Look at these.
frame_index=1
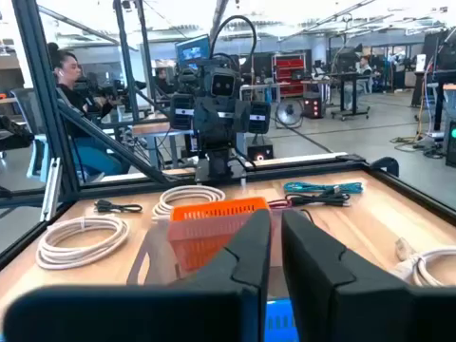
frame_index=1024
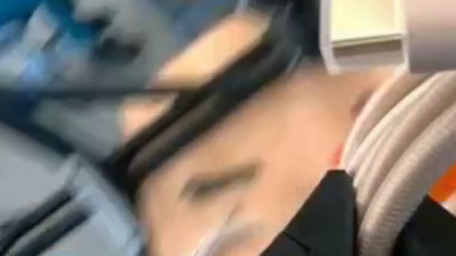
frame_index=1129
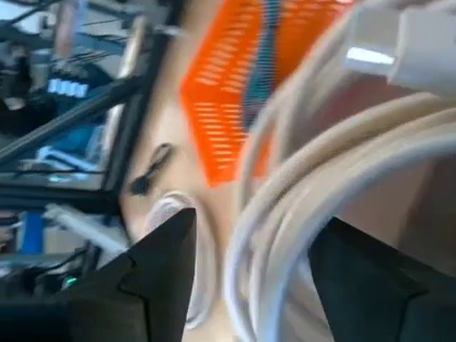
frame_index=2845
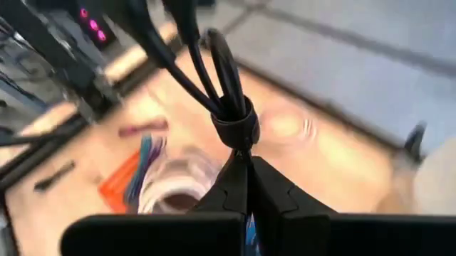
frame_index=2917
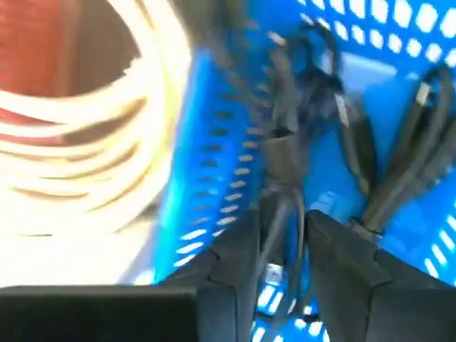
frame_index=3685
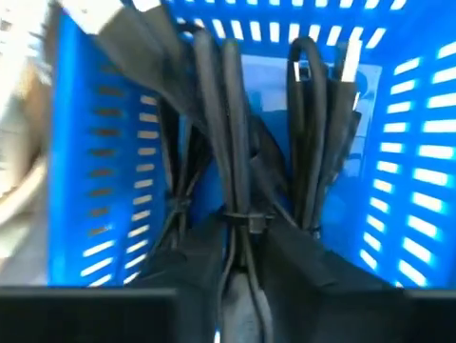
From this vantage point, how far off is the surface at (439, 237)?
~87 mm
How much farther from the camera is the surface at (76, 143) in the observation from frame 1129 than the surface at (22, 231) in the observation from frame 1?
1637 mm
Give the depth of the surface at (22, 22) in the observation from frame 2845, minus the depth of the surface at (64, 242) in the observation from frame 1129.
-3935 mm
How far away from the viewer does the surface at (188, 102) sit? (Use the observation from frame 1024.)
~764 mm
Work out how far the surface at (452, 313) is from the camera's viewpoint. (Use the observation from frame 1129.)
~54 mm
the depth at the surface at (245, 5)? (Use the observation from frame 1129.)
~256 mm
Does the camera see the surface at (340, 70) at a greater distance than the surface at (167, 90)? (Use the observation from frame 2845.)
Yes
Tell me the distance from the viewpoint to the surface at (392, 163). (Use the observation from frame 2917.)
~123 mm
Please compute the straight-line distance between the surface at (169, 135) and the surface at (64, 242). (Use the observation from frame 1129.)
~4506 mm
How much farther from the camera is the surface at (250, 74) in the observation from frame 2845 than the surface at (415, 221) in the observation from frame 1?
180 mm
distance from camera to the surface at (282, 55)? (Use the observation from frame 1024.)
~689 mm
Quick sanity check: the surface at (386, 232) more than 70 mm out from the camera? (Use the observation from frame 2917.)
Yes
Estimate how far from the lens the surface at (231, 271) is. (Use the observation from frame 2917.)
~64 mm
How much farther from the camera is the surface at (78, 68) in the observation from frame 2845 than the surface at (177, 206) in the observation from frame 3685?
481 mm
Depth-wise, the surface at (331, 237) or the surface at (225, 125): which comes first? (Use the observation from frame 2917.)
The surface at (331, 237)
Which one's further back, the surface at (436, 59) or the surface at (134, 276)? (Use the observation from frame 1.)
The surface at (436, 59)
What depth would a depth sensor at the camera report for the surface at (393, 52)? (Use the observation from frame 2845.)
~1656 mm
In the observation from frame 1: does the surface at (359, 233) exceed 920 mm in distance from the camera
No
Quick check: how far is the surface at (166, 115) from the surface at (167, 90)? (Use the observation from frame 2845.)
~101 mm
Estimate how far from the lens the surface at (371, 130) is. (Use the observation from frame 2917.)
~127 mm
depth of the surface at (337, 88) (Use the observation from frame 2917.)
~118 mm
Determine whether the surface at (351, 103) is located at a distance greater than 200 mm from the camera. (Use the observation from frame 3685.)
No
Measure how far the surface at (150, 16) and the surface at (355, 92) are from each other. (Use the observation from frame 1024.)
~2113 mm
